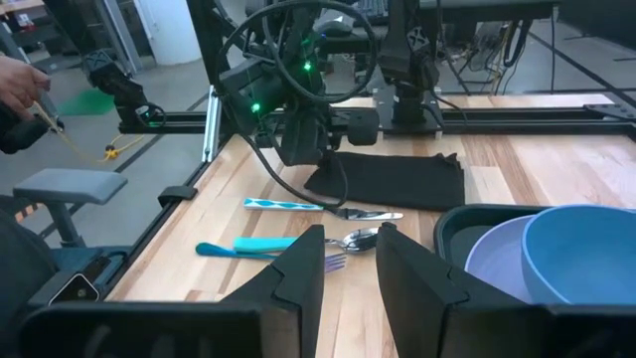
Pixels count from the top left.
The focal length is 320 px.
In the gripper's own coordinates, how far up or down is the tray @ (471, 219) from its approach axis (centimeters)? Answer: Down: 13.5 cm
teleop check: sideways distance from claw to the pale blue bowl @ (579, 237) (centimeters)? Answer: Right: 25.1 cm
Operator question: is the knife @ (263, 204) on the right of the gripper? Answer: No
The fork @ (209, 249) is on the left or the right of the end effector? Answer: Left
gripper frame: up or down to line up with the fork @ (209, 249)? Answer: Down
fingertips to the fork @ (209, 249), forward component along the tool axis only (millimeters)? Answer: 266 mm
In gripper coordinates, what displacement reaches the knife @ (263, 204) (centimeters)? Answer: Left: 9.4 cm, down: 14.6 cm, forward: 34.3 cm
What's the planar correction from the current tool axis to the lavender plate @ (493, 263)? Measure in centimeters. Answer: Right: 17.5 cm, down: 14.7 cm
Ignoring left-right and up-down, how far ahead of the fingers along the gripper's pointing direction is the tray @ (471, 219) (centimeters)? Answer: 27.4 cm
